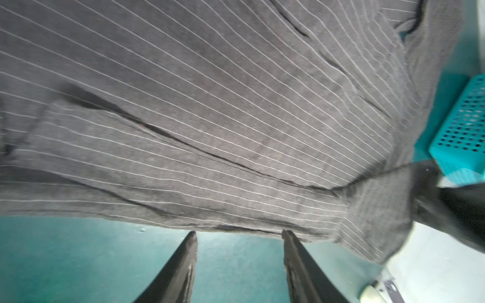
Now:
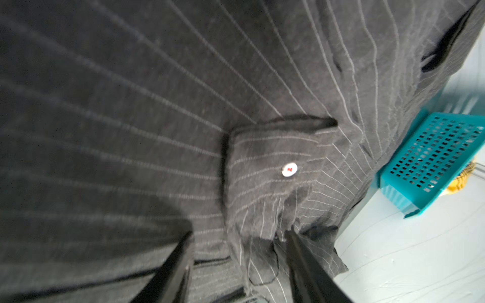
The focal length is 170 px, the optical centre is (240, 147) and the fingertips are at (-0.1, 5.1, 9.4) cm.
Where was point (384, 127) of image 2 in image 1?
[375, 78]
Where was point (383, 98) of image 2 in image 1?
[350, 50]
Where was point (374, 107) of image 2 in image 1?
[349, 59]
